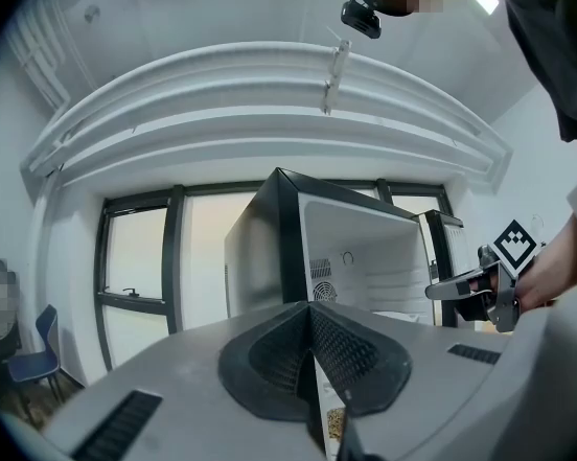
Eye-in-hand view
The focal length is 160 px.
How far is the point at (367, 100) from me, looking through this camera? (Unit: inches)

26.7

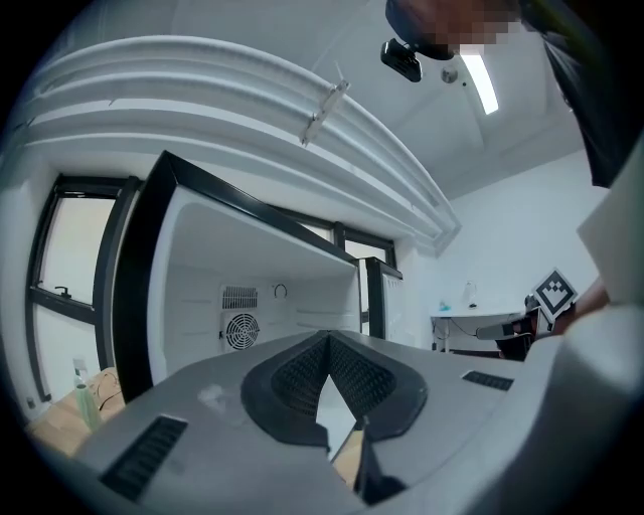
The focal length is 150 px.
How far is the point at (423, 203) from me, looking through this camera? (Unit: inches)

54.1

